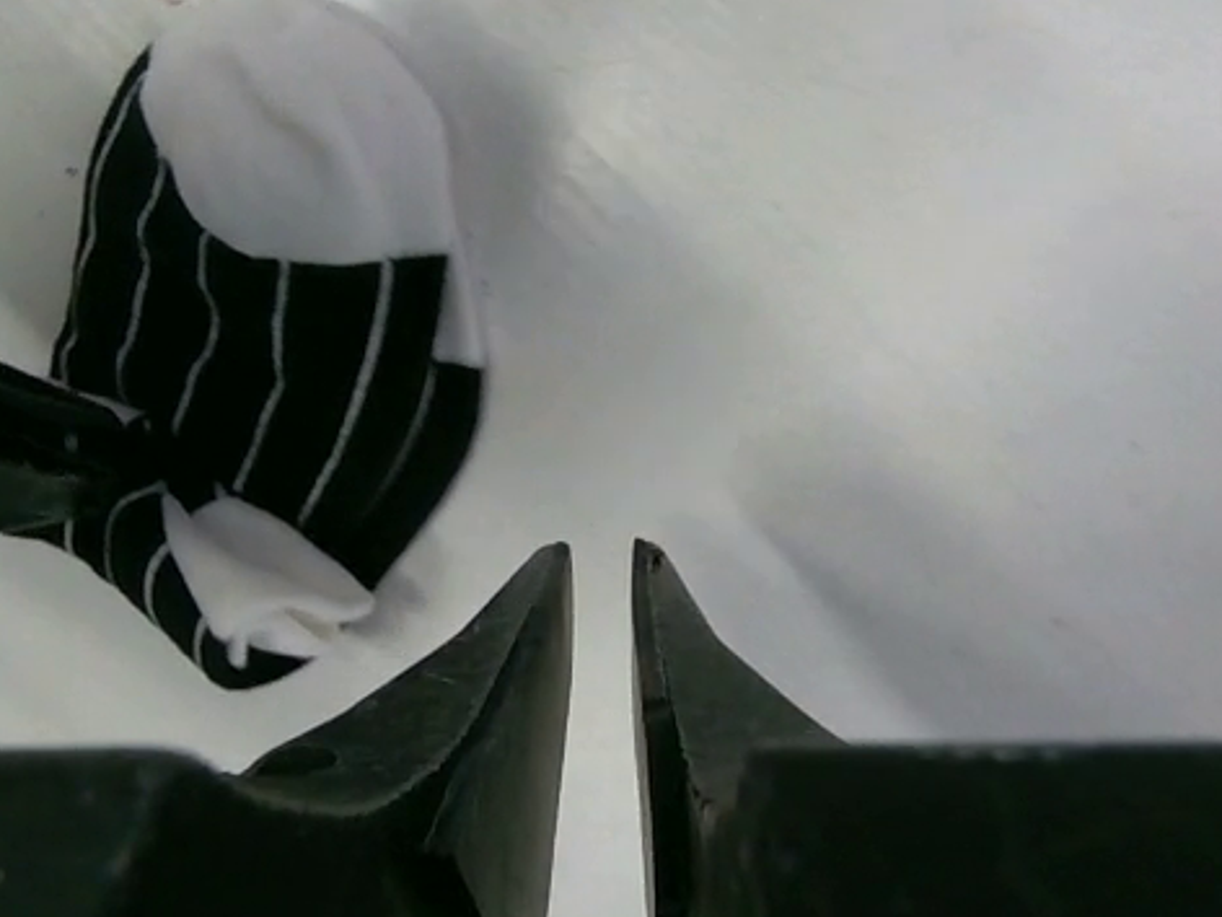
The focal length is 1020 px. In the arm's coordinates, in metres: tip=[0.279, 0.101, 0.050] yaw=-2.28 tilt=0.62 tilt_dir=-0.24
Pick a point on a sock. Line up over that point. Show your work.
Sock: at (278, 299)
Going straight down, the gripper lands at: (676, 476)
Offset right in the image ≈ -0.073 m
Offset up in the image ≈ 0.031 m
Image right, in the arm's axes = (cos(yaw), sin(yaw)) = (cos(-2.28), sin(-2.28)) = (-0.651, -0.759)
Image up, in the arm's axes = (-sin(yaw), cos(yaw)) = (0.759, -0.651)
Move = offset right × image right + offset up × image up = -0.073 × (-0.651, -0.759) + 0.031 × (0.759, -0.651) = (0.071, 0.035) m
Target = tip + move = (0.279, 0.101) + (0.071, 0.035) = (0.350, 0.136) m
Distance to move = √(0.071² + 0.035²) = 0.079 m
Lined up to begin with (within 0.02 m)? 0.079 ≥ 0.02, so no
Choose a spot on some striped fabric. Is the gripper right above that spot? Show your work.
Striped fabric: at (299, 395)
Going straight down, the gripper lands at: (676, 476)
Offset right in the image ≈ -0.072 m
Offset up in the image ≈ 0.012 m
Image right, in the arm's axes = (cos(yaw), sin(yaw)) = (cos(-2.28), sin(-2.28)) = (-0.651, -0.759)
Image up, in the arm's axes = (-sin(yaw), cos(yaw)) = (0.759, -0.651)
Move = offset right × image right + offset up × image up = -0.072 × (-0.651, -0.759) + 0.012 × (0.759, -0.651) = (0.056, 0.047) m
Target = tip + move = (0.279, 0.101) + (0.056, 0.047) = (0.335, 0.148) m
Distance to move = √(0.056² + 0.047²) = 0.073 m
Lined up (within 0.02 m)? 0.073 ≥ 0.02, so no
